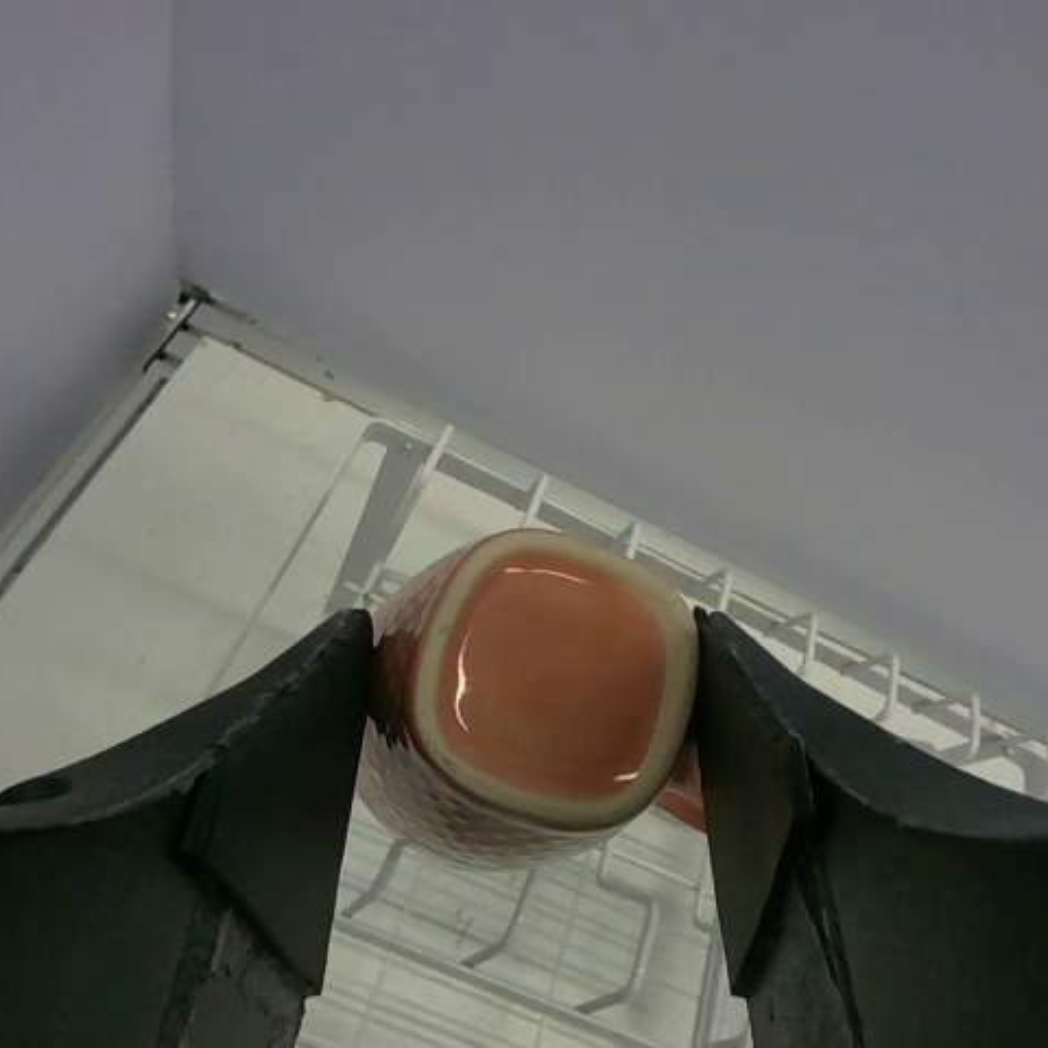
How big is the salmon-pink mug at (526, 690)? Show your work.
Real size ≈ 5.3 cm
Edges: (523, 531), (530, 860)
Size in the image = √((530 − 523)² + (860 − 531)²) = 329 px
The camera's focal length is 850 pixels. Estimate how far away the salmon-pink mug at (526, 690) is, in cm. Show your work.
Distance from the camera = focal length × real size / size in the image = 850 × 5.3 / 329 = 13.7 cm
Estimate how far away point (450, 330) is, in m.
0.565
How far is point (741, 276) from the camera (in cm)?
46.6
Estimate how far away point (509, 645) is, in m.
0.133
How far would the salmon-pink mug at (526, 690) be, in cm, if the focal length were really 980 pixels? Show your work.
Distance from the camera = focal length × real size / size in the image = 980 × 5.3 / 329 = 15.8 cm
